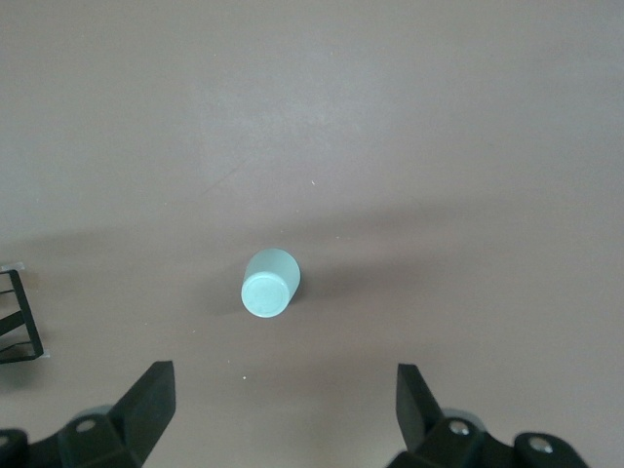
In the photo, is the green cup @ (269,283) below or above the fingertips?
above
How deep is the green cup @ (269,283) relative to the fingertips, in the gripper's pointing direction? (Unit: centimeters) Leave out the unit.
26.8
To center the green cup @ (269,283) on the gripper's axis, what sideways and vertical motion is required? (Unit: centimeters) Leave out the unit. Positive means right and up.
-3.8, -2.6
